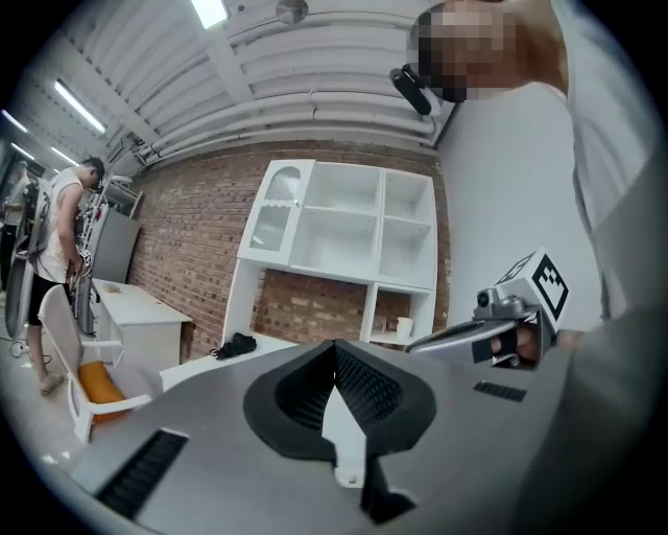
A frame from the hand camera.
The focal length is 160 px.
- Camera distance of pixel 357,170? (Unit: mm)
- 856 millimeters
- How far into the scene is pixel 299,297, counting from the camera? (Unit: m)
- 1.01 meters
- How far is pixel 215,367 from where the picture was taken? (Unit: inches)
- 20 inches
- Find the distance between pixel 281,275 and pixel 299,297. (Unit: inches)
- 8 inches
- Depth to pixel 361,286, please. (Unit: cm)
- 100 centimeters
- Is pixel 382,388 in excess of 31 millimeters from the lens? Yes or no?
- yes
